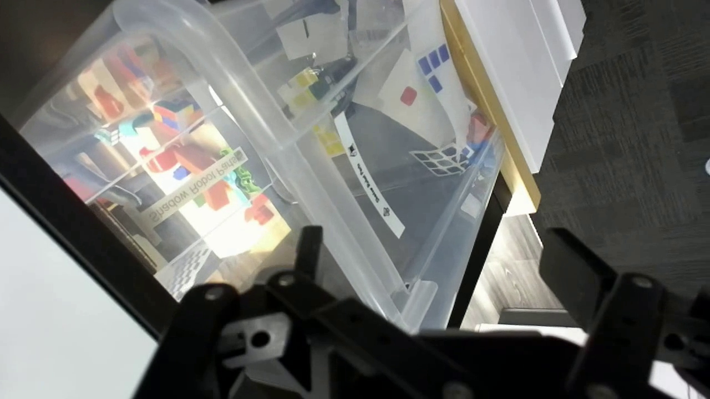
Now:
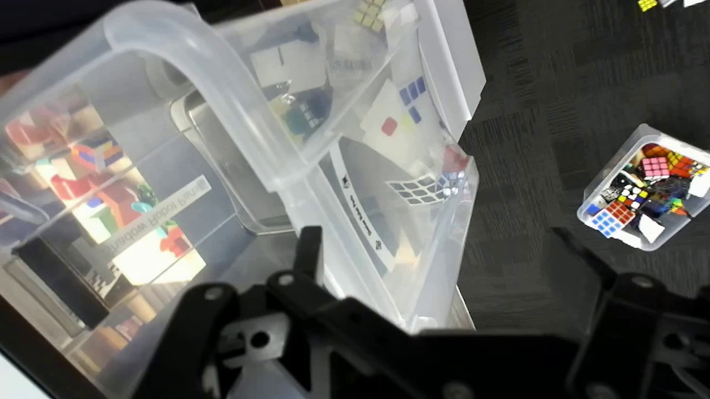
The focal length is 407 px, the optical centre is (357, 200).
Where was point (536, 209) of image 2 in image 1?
[647, 168]
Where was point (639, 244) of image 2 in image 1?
out of view
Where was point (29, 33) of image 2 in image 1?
out of view
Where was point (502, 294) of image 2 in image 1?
hidden
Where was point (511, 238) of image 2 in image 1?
[616, 202]
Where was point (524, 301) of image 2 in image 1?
hidden
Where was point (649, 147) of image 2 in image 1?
out of view
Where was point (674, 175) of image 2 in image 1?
out of view
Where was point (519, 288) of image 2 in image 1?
[625, 260]
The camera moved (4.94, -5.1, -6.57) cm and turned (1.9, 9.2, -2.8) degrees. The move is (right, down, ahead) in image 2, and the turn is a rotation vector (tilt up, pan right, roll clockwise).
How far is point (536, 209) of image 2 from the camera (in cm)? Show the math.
In image 1: (647, 168)
Lens distortion: small
Corrected for the turn = (647, 168) rotated by (-1.9, -9.2, 2.8) degrees = (558, 195)
Disparity in x = 558 - 536 = 22 px
Pixels from centre = 558 - 357 = 201 px
Depth = (focal length × move right - pixels from centre × move ahead) / disparity = (407 × 4.94 - 201 × (-6.57)) / 22 = (2010.58 - (-1320.57)) / 22 = 3331.15 / 22 = 151.4 cm
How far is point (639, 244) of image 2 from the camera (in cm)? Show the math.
In image 1: out of view, so can't triangulate
Estimated depth ≈ 127.5 cm
